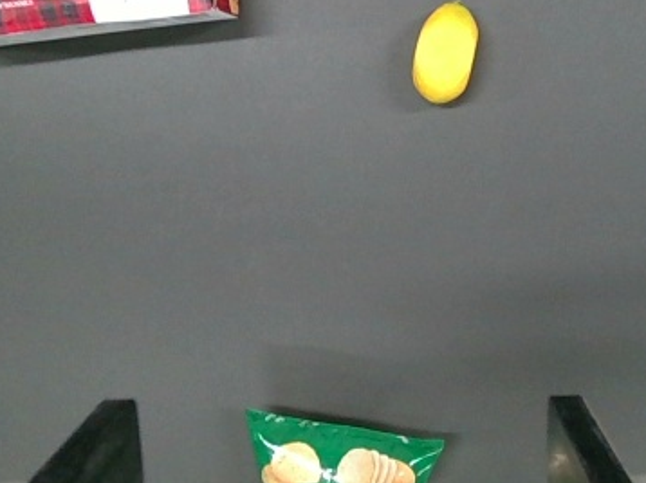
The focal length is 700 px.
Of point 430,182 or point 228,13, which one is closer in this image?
point 228,13

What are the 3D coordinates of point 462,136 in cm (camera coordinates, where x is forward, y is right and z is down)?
(60.4, 12.3, -9.3)

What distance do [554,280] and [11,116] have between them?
51.2 centimetres

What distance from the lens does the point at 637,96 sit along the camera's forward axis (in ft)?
1.896

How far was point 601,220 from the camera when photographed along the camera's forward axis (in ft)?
1.979

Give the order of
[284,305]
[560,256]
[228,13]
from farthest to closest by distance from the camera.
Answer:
[284,305] → [560,256] → [228,13]

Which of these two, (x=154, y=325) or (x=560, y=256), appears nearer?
(x=560, y=256)

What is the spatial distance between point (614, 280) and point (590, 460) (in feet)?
1.773

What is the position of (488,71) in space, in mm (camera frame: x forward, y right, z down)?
(590, 144, -149)

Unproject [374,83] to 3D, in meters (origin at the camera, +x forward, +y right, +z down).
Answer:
(0.605, 0.045, -0.139)

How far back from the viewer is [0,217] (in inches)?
26.45

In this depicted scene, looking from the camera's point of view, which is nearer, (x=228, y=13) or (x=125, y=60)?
(x=228, y=13)

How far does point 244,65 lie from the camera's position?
0.616 meters

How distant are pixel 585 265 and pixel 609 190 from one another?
0.233 ft

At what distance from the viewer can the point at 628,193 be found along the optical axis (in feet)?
1.954

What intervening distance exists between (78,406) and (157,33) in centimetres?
35.8

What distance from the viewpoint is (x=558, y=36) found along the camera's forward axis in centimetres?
57.7

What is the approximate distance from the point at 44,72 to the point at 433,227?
376 mm

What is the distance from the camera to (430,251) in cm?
62.8

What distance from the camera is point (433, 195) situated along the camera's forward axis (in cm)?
61.8

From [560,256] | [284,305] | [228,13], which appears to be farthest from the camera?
[284,305]

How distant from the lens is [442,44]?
1.808ft

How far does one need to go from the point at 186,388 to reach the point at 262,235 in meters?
0.164
